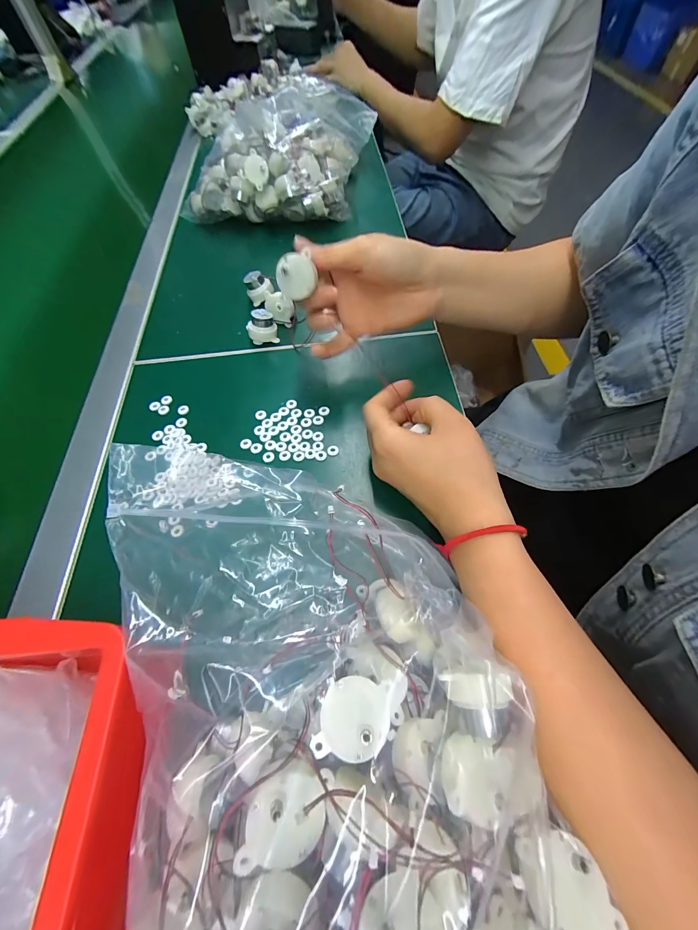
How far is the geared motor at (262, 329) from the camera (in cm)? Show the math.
Opposite edges: (262, 308), (262, 346)
True span: about 4.2 cm
Apparent span = 346 - 308 = 38 px
Focal length: about 340 px
Depth = focal length * true span / apparent span = 340 * 4.2 / 38 = 37.6 cm
